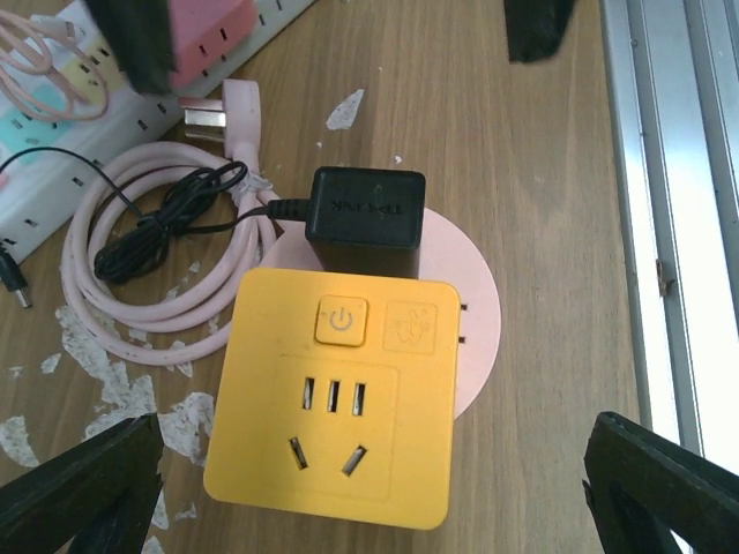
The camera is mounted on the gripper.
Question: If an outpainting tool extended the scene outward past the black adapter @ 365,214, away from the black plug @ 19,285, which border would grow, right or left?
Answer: Right.

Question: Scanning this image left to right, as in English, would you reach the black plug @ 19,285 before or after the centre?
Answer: Before.

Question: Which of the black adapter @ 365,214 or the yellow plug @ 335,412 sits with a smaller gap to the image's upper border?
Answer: The black adapter.

